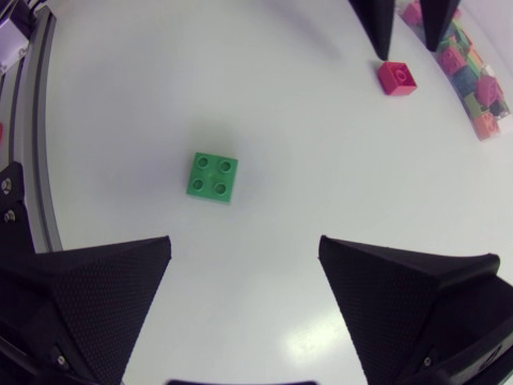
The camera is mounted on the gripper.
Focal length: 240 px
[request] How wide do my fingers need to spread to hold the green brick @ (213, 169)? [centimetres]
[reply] 3.1 centimetres
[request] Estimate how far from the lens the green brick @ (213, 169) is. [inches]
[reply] 6.7 inches
